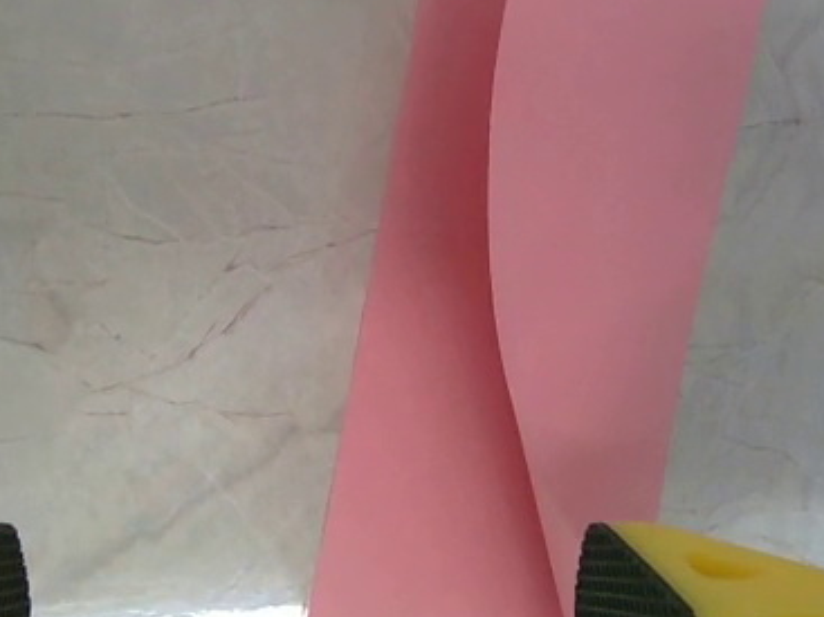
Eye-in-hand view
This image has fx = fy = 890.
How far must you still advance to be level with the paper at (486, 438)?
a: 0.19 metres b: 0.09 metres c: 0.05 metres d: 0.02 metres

b

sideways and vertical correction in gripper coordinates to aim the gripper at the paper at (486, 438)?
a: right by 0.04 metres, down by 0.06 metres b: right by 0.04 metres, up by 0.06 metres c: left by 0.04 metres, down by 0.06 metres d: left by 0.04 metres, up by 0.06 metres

a

